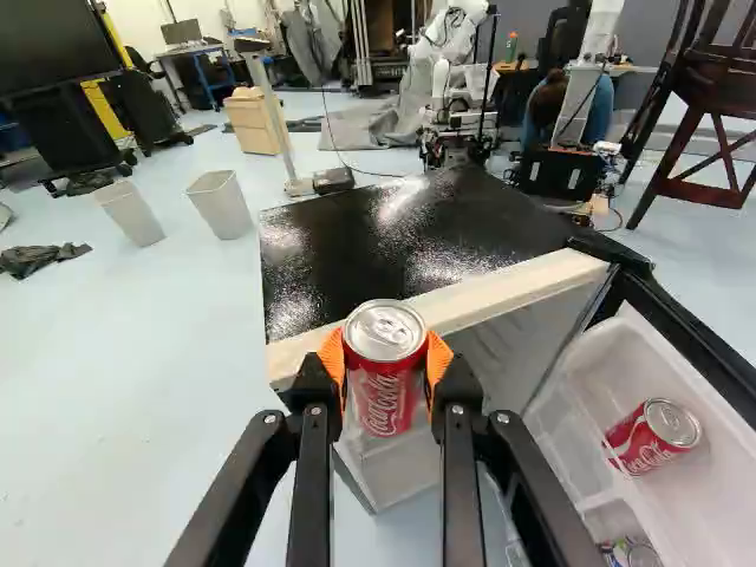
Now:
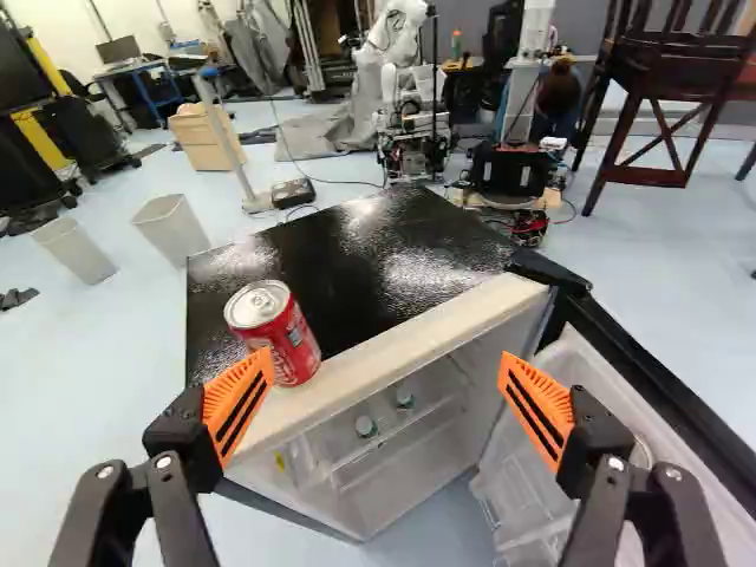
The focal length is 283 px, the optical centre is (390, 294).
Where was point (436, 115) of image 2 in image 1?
[484, 114]
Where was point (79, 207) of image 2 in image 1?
[133, 175]
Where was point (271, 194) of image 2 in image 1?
[312, 179]
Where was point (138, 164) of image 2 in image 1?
[190, 142]
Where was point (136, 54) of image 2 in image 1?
[197, 37]
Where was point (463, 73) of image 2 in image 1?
[516, 75]
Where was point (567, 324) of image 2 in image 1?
[625, 302]
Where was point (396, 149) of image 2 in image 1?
[439, 146]
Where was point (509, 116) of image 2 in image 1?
[563, 118]
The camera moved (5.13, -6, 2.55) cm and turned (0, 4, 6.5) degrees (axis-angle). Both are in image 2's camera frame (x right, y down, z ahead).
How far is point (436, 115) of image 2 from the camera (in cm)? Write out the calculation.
Match in image 1: (484, 114)
Lens distortion: small
Corrected for the turn = (484, 114) rotated by (0, -4, -6.5) degrees = (442, 109)
Disparity in x = 442 − 436 = 6 px, too small to triangulate
Estimated depth ≈ 208.5 cm
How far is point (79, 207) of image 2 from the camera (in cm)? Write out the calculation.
Match in image 1: (133, 175)
Lens distortion: too large to triangulate
Estimated depth ≈ 295.5 cm
